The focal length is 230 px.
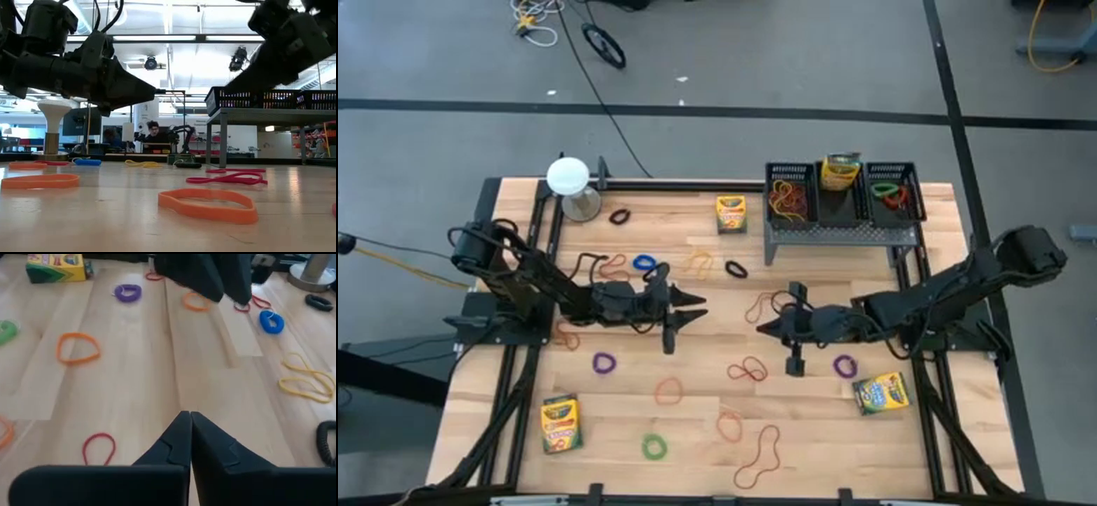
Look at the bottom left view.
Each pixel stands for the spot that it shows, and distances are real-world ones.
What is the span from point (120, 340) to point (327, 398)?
28.8 cm

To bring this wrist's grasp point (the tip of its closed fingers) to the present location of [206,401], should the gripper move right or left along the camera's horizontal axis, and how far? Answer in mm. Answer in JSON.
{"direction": "right", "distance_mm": 34}

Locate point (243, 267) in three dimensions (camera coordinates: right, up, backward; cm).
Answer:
(6.4, 9.5, -19.0)

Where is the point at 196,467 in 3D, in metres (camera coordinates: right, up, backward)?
(0.011, -0.034, -0.087)

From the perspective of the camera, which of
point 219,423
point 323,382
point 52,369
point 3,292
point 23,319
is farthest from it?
point 3,292

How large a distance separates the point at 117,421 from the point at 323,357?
0.32 meters

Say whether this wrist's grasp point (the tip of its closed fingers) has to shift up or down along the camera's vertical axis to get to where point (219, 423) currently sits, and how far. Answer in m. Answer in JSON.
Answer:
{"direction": "down", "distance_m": 0.029}

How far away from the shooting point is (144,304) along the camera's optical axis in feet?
1.30

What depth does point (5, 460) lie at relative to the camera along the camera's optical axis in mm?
204

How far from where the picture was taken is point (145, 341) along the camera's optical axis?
330mm

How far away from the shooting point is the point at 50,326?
0.34 metres

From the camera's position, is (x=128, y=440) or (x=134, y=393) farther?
(x=134, y=393)

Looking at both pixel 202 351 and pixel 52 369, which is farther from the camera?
pixel 202 351

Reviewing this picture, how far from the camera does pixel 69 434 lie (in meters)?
0.23

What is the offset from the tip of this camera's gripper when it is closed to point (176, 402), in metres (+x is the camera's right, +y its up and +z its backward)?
(-0.002, -0.007, -0.154)

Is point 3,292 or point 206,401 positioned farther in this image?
point 3,292

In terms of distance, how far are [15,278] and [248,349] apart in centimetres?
43.0

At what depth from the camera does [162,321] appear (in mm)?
367

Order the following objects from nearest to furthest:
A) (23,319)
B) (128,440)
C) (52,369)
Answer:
(128,440) → (52,369) → (23,319)

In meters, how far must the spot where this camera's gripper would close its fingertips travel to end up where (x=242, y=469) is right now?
0.05

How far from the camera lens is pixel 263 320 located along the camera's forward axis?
380 mm

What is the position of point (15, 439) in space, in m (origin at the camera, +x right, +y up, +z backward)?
(-0.146, -0.058, -0.218)

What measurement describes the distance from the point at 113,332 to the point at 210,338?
14.6cm

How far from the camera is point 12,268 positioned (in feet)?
1.44

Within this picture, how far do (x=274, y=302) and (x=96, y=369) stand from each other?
367 millimetres

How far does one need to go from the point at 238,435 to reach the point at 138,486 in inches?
8.83

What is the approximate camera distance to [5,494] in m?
0.19
